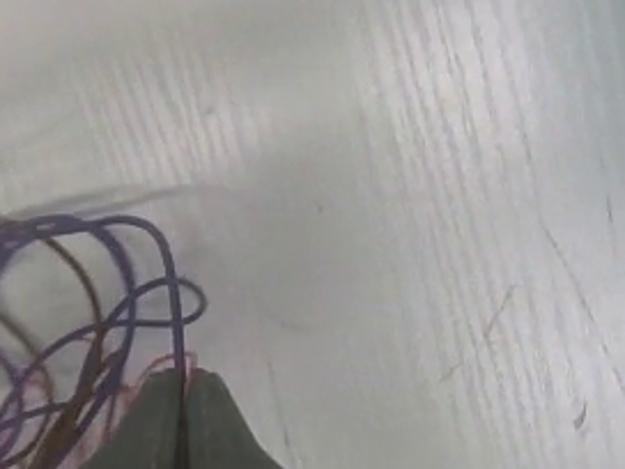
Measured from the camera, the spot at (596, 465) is 9 inches away.
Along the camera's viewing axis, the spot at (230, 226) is 9 inches out.
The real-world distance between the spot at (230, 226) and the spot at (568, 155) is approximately 3 inches.
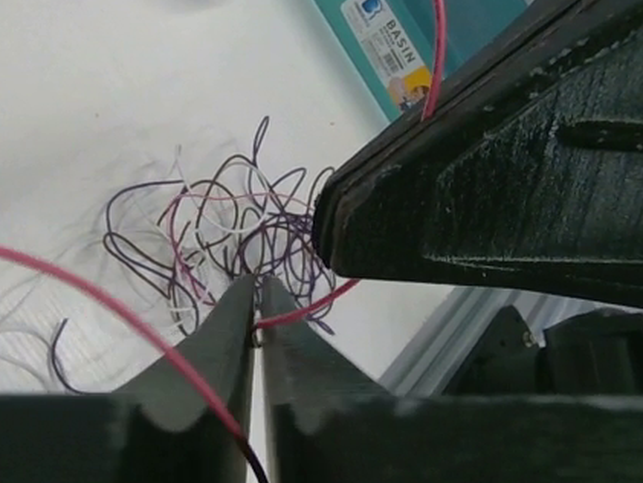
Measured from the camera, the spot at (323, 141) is 20 inches away.
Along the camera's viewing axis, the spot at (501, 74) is 3 inches out.
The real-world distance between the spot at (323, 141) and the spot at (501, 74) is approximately 16 inches.
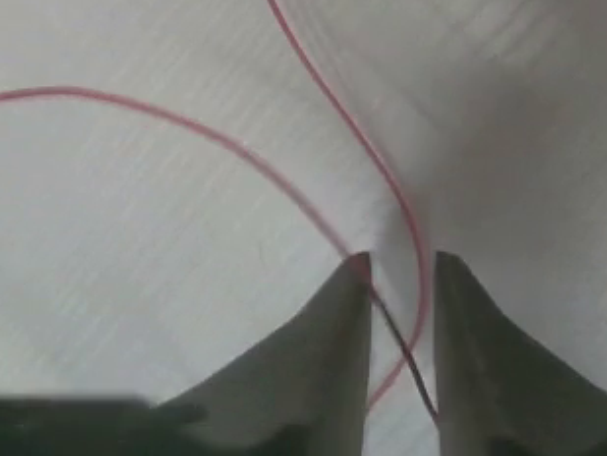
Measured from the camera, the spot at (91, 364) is 8 inches away.
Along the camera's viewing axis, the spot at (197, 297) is 7 inches out.
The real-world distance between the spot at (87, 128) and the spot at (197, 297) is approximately 2 inches.
